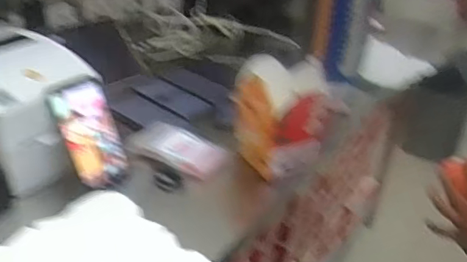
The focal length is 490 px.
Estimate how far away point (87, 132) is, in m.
0.691
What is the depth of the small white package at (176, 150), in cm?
79.8
